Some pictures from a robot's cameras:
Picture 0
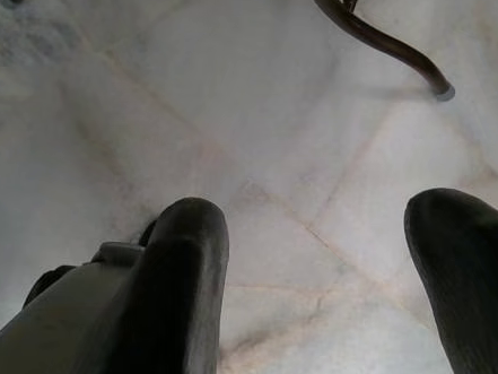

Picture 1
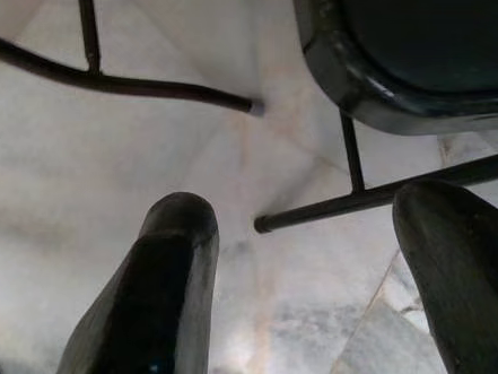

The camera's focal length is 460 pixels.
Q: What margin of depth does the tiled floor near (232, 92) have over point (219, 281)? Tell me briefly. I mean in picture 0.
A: Around 559 mm, I think.
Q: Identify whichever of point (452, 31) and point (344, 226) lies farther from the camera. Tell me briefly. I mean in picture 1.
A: Point (344, 226) lies farther out.
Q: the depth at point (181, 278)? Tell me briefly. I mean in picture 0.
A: About 67 mm from the camera.
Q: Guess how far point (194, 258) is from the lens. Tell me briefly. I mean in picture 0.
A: I'd say 72 mm.
